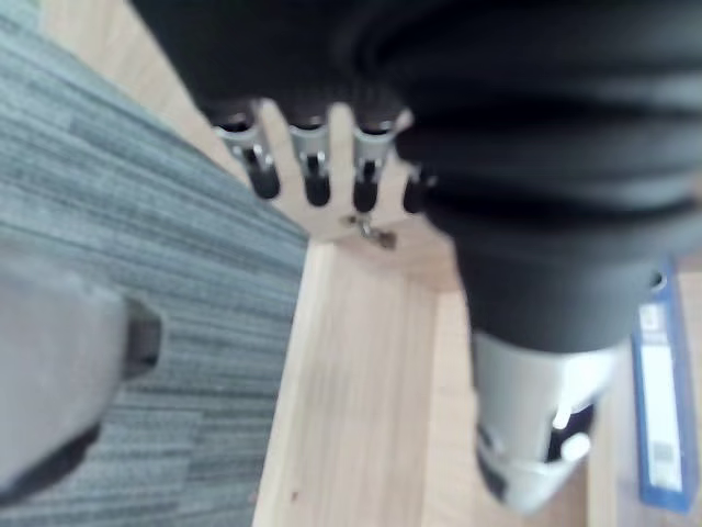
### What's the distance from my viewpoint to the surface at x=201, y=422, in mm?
467 mm

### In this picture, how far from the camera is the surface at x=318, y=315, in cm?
54.8 cm

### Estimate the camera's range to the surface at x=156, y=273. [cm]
44.7 cm

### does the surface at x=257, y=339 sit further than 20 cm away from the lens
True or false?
true

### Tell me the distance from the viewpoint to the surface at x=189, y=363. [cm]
46.4 cm

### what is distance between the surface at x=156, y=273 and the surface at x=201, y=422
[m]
0.216 m

